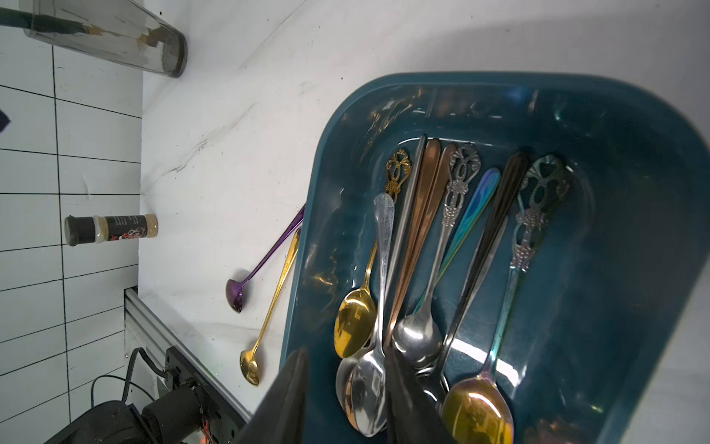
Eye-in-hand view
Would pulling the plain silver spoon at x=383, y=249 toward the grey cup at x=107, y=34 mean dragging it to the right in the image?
no
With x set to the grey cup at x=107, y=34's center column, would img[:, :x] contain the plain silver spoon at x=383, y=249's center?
no
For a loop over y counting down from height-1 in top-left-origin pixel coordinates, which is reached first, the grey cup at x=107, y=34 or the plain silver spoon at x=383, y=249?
the plain silver spoon
